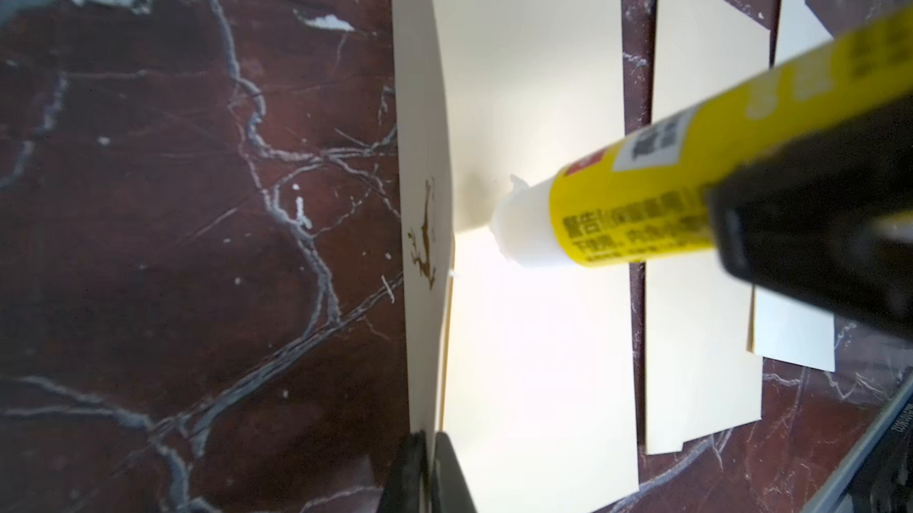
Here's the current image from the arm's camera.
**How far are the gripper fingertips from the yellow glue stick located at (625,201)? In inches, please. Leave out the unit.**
3.0

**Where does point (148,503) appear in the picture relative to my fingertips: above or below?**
below

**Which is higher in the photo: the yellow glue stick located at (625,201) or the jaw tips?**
the yellow glue stick located at (625,201)

